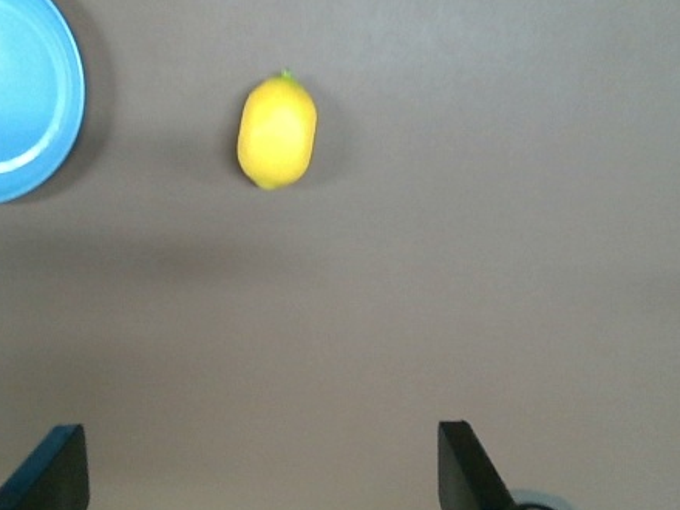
Tell me how wide the lemon is. (Unit: mm)
57mm
Looking at this picture, how long is the lemon, in mm?
92mm
